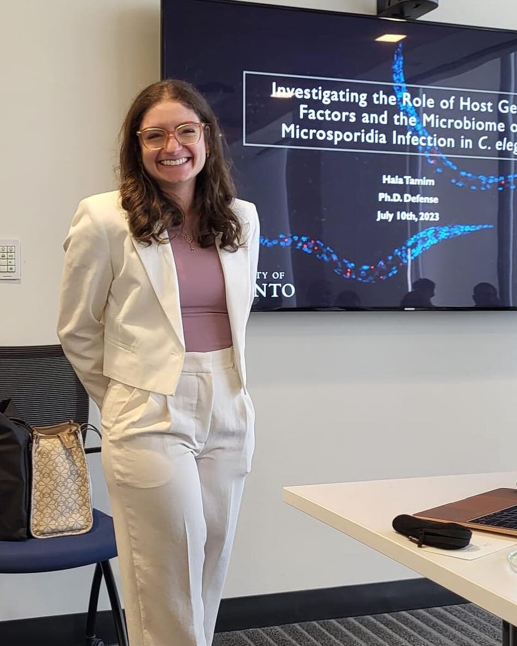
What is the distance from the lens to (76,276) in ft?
6.97

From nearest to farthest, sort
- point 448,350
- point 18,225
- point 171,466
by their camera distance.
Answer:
1. point 171,466
2. point 18,225
3. point 448,350

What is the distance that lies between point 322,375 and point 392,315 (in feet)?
1.15

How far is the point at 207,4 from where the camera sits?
2986mm

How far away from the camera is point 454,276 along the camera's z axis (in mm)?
3337

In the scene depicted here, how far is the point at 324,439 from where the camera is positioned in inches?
130

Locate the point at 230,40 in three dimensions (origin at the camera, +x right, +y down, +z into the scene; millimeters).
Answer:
(-90, -928, 3025)

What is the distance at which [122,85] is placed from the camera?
3.02 meters

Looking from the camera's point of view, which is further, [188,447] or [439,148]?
[439,148]

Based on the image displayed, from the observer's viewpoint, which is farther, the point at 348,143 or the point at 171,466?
the point at 348,143

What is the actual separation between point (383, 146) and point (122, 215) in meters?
1.42

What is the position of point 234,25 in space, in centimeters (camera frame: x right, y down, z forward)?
(-8, -98, 303)

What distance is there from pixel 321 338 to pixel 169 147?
1.34m

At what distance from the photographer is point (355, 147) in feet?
10.5

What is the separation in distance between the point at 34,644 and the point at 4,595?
7.3 inches

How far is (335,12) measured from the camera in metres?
3.15

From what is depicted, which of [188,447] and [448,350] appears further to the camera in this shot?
[448,350]

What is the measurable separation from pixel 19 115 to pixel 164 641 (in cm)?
170

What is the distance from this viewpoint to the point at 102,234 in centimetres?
208

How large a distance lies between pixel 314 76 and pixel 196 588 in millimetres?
1833

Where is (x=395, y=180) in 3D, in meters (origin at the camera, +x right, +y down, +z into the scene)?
(0.48, -0.50, 3.26)

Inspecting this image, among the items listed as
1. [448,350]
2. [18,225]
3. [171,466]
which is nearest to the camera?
[171,466]

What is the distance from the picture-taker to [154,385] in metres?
2.02
